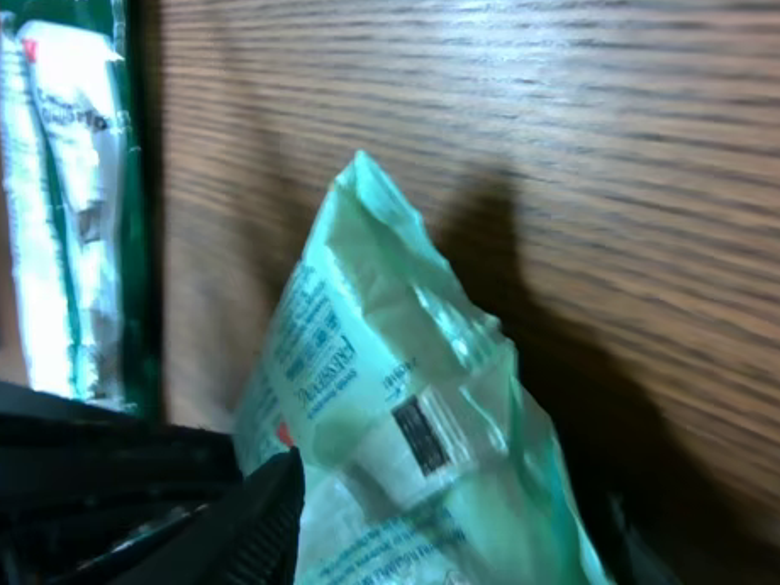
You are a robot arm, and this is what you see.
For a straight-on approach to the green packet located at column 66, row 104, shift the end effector 12 cm to the left and 5 cm up.
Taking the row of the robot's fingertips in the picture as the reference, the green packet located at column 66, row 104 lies above it.
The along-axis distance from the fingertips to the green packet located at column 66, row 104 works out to 12 cm.
